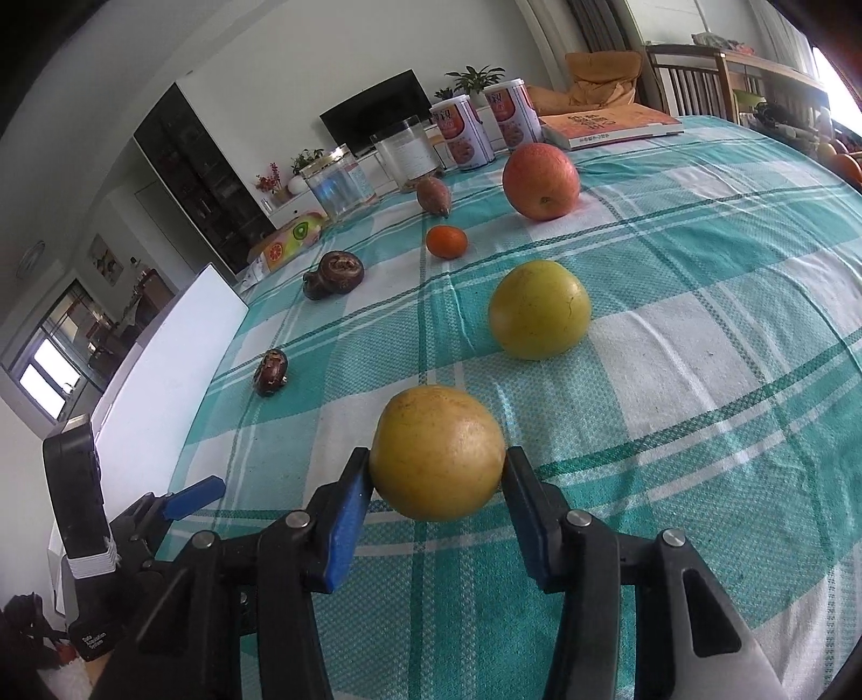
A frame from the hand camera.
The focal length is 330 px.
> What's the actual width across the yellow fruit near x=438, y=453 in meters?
Maybe 0.042 m.
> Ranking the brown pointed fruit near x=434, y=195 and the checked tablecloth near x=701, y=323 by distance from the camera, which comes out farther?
The more distant is the brown pointed fruit.
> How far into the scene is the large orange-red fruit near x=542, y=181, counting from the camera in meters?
That's 0.219 m.
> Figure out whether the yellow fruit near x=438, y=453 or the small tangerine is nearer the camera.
The nearer one is the yellow fruit.
